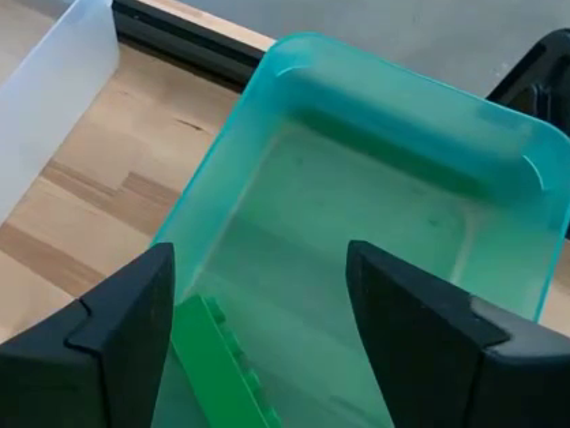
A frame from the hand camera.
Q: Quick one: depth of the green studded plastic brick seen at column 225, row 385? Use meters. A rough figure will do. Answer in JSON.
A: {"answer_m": 0.17}
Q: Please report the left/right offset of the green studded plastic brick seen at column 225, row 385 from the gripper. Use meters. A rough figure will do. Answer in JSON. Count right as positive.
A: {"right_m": -0.01}
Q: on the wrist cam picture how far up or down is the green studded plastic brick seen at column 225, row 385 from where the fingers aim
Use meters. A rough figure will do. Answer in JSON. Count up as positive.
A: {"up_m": -0.08}
